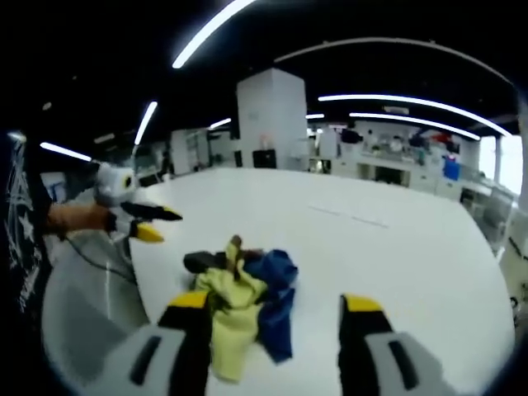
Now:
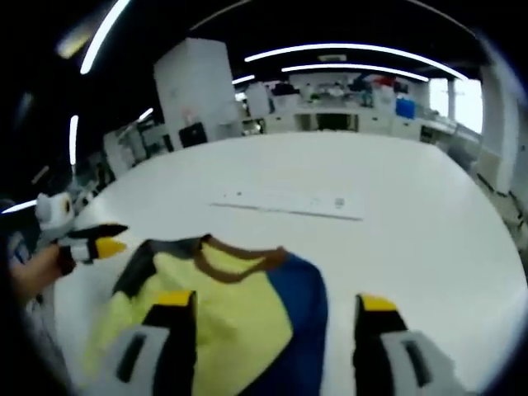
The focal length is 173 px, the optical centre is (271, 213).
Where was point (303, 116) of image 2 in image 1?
[364, 166]
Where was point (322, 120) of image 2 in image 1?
[380, 172]
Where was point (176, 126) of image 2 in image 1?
[251, 146]
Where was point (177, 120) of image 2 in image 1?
[253, 141]
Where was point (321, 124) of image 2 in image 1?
[378, 176]
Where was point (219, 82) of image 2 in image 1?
[294, 115]
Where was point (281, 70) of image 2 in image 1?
[349, 115]
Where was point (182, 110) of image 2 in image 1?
[259, 134]
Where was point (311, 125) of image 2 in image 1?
[369, 175]
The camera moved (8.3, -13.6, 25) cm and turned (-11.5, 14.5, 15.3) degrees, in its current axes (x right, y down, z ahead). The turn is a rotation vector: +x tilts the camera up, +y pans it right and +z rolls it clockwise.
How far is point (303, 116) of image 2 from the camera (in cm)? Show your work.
Match in image 1: (364, 166)
Lens distortion: too large to triangulate
Estimated depth ~ 212.4 cm
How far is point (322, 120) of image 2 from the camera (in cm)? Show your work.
Match in image 1: (380, 172)
Lens distortion: too large to triangulate
Estimated depth ~ 262.8 cm
